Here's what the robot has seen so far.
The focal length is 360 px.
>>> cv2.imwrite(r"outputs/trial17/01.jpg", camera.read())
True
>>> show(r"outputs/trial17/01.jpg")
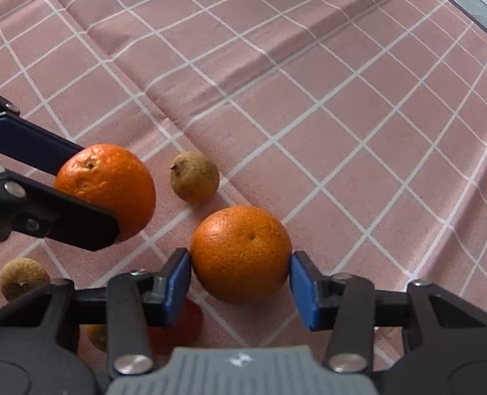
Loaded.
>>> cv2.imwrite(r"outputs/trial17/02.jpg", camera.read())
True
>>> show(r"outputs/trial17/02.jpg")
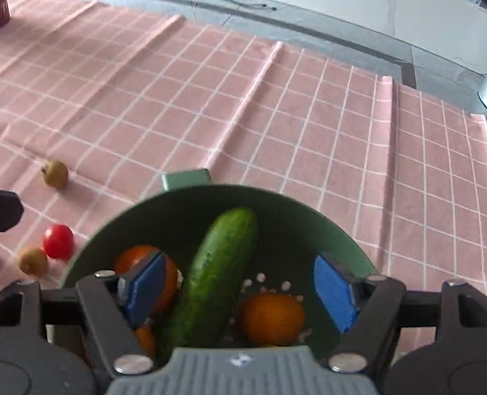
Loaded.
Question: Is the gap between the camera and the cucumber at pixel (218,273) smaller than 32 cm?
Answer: yes

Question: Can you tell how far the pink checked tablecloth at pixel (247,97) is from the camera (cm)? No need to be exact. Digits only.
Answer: 43

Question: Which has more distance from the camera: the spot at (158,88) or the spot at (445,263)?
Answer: spot at (158,88)

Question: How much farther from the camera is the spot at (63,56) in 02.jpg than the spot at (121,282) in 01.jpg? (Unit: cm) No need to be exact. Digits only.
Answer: 35

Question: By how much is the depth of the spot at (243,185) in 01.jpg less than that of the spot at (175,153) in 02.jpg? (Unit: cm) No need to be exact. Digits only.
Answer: 16

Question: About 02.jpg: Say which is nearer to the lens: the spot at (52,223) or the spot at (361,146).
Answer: spot at (52,223)

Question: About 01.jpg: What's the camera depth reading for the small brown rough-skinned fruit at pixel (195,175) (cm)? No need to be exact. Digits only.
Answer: 18

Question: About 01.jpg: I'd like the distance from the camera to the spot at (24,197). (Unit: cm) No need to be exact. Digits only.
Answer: 10

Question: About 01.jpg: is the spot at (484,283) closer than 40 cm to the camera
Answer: yes

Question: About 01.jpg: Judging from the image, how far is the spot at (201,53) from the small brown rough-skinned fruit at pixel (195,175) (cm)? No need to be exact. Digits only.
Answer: 10

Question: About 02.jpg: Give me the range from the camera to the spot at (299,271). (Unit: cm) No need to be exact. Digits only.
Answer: 27

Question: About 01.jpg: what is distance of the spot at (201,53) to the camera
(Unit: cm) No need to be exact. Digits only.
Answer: 24

